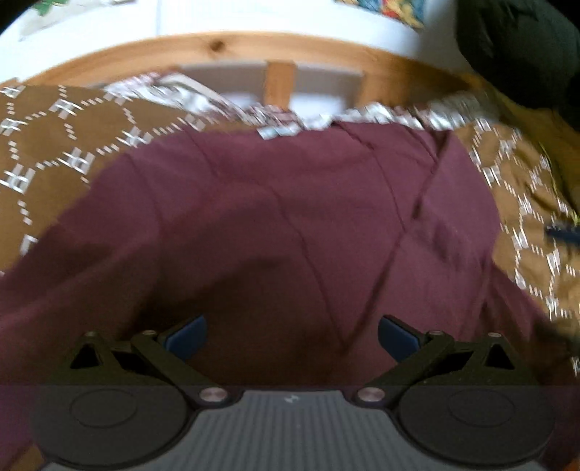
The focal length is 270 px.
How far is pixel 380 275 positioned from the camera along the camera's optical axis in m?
0.23

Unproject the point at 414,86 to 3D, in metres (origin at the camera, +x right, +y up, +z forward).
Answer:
(0.263, 0.354, 0.457)

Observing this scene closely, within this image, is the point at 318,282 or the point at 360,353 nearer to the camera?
the point at 360,353

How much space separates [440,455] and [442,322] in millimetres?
197

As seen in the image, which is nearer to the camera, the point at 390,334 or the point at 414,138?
the point at 390,334

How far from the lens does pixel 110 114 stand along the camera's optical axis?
226 mm

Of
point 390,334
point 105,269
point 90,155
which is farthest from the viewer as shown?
point 90,155

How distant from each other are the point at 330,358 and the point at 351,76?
19.77 inches

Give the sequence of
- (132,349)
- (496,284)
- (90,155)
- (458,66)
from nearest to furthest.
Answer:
(132,349) < (90,155) < (496,284) < (458,66)

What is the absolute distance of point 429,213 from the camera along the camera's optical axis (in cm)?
27.6

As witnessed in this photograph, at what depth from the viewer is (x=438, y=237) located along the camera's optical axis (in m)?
0.26

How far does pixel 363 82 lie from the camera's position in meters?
0.43

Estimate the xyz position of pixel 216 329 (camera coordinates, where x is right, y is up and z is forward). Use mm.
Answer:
(-53, -54, 175)

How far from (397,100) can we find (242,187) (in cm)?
43.9

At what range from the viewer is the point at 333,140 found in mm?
319

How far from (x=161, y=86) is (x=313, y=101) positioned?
0.29 metres

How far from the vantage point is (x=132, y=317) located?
147 millimetres

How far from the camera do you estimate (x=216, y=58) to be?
33.0cm

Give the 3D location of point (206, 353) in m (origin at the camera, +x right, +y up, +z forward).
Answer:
(-0.058, -0.069, 0.164)

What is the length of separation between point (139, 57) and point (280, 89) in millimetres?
247

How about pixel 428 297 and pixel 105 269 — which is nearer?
pixel 105 269

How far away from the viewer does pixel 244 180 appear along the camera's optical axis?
10.11 inches

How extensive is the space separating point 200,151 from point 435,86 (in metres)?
0.54
